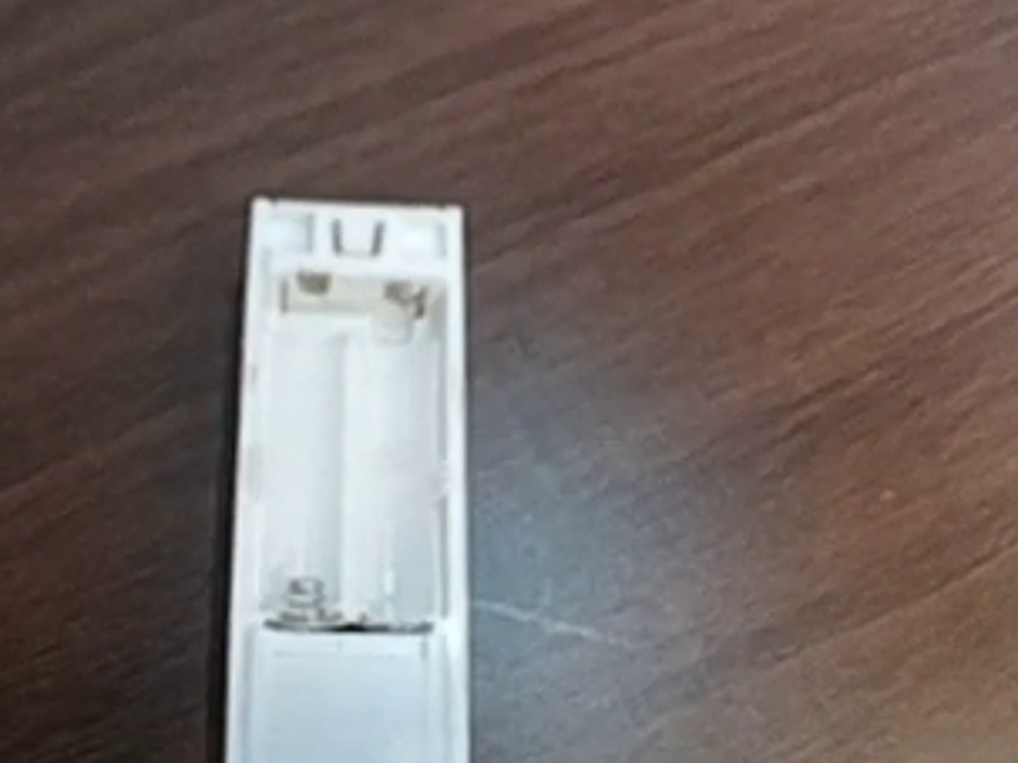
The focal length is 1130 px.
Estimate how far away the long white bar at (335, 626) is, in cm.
13.9
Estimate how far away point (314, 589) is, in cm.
13.6
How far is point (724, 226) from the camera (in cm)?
18.7
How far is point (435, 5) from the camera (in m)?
0.202
